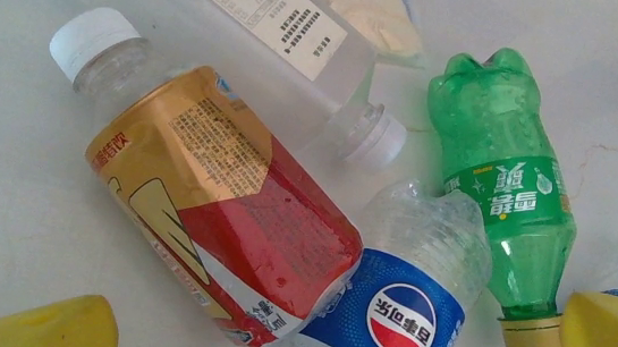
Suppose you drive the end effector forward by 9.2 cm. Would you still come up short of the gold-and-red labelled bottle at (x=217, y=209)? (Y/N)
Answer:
N
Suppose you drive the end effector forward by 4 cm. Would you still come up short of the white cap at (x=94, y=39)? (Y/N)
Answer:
Y
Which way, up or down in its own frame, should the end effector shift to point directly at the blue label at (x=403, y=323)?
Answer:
down
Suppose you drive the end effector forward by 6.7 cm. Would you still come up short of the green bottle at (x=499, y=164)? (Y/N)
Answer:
Y
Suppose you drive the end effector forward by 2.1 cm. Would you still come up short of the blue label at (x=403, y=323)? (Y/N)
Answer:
Y
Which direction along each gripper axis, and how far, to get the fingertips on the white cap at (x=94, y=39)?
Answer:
0.084 m left, then 0.040 m up, then 0.086 m forward
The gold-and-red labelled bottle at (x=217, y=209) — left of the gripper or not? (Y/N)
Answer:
Y
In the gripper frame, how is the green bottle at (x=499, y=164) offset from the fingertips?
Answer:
0.082 m right, then 0.030 m down, then 0.127 m forward
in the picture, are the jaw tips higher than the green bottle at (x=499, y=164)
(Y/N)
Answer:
N
